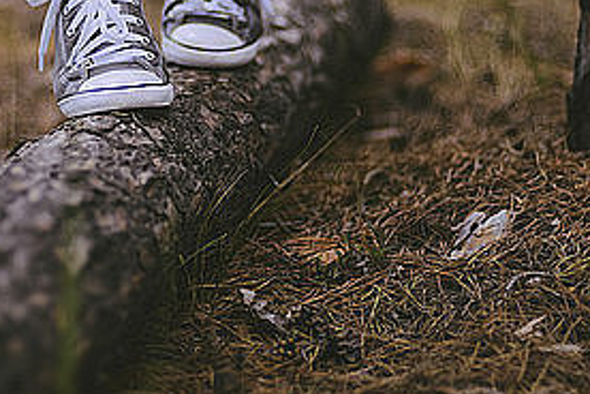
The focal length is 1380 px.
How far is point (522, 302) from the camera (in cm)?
104.5
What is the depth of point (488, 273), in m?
1.09
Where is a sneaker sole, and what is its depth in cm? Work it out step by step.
Position in the image: (116, 99)
Opposite edges: (58, 105), (172, 93)
Size in pixels = √((172 - 58)² + (105 - 93)²) = 115 px
True size ≈ 9.2 cm
Distance from the camera = focal length × true size / size in pixels = 1380 × 9.2 / 115 = 110.4 cm
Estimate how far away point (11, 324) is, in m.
0.84
